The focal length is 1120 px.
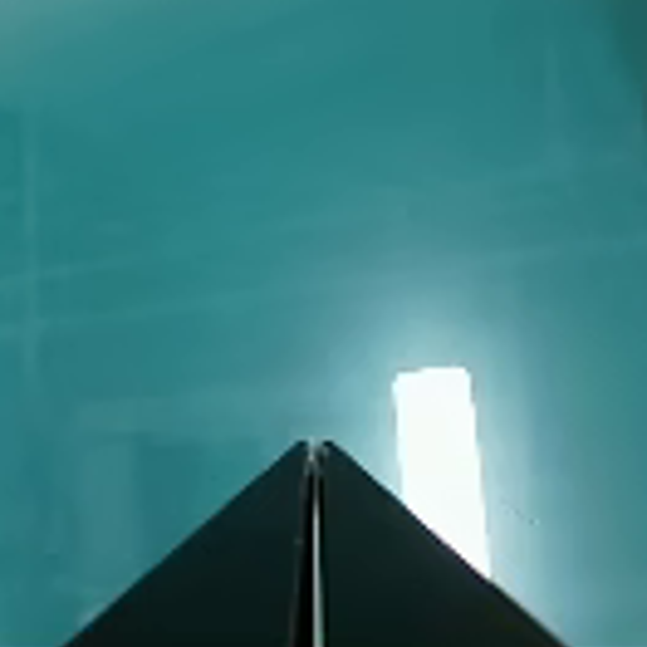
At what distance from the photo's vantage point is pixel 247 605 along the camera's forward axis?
11.4 centimetres

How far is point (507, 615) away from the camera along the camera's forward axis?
0.368ft

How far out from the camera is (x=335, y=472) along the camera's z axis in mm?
153

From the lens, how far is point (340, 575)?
13.1cm

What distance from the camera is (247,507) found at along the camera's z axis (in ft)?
0.462

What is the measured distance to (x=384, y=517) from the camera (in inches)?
5.39

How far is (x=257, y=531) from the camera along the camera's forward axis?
13.3cm

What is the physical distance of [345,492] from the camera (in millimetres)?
145
